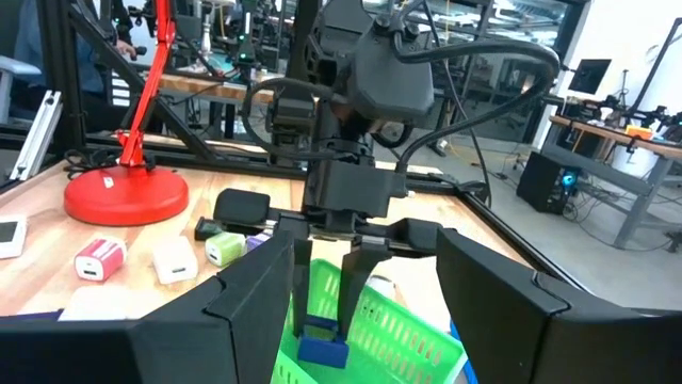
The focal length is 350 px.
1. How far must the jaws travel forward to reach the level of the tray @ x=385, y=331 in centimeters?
Something like 12.9 cm.
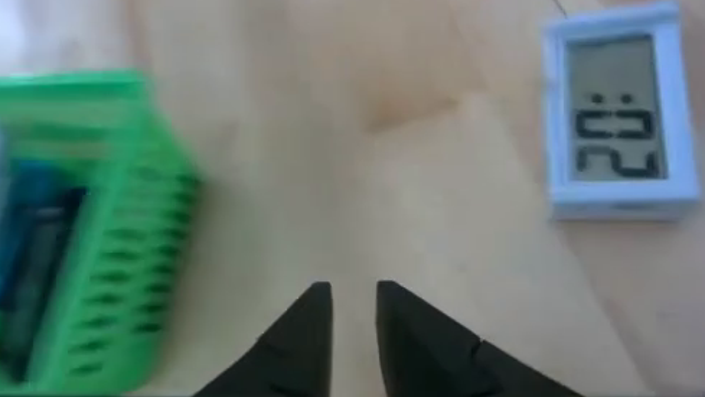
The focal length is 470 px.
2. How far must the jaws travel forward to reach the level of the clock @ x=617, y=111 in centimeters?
Something like 3.7 cm.
